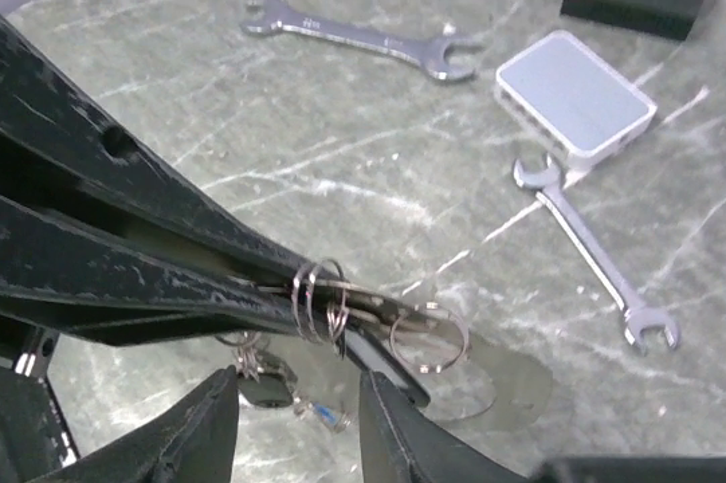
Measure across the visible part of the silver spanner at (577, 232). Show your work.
Physical size ≈ 14.1 cm
Opposite edges: (531, 171), (650, 329)
Size in the image = √((650 − 531)² + (329 − 171)²) = 198 px
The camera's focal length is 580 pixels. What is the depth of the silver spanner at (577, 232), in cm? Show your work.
Depth = focal length × physical size ÷ size in the image = 580 × 14.1 ÷ 198 = 41.3 cm
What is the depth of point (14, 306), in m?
0.147
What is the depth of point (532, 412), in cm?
38.0
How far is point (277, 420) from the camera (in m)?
0.406
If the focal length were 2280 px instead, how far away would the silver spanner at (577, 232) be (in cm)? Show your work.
Depth = focal length × physical size ÷ size in the image = 2280 × 14.1 ÷ 198 = 162.4 cm
